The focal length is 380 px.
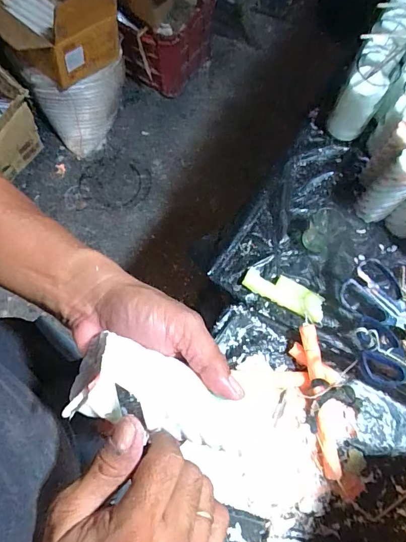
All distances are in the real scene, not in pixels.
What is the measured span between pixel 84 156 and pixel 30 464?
55.73 inches

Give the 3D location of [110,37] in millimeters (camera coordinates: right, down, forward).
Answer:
(-316, -802, 1320)

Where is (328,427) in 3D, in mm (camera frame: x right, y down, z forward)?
(167, 209, 513)

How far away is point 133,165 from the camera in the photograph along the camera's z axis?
147.8cm

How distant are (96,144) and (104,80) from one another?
0.23 m

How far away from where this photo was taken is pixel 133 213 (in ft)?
4.73

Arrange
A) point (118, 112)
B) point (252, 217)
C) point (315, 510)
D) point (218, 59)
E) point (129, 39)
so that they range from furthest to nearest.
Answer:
1. point (218, 59)
2. point (118, 112)
3. point (129, 39)
4. point (252, 217)
5. point (315, 510)

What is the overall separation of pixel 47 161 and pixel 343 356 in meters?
1.31

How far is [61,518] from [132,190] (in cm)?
132.7

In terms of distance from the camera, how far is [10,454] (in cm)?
22.7

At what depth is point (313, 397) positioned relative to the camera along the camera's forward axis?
0.50 meters

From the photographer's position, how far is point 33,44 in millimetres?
1137

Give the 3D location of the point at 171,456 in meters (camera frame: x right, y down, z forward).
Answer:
(-0.018, 0.105, 0.218)

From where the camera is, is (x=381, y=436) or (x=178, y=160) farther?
(x=178, y=160)

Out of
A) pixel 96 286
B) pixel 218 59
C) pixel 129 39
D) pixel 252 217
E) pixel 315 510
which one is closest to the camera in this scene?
pixel 96 286

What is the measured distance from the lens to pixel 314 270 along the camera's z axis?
0.60 metres

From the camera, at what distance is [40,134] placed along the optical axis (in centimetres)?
144.9

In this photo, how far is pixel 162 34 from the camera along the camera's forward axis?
1397 millimetres

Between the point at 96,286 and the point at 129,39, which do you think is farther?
the point at 129,39

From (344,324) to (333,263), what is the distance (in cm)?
9.7

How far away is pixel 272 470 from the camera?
48.7cm

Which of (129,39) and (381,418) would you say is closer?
(381,418)

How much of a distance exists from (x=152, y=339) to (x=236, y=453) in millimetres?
309
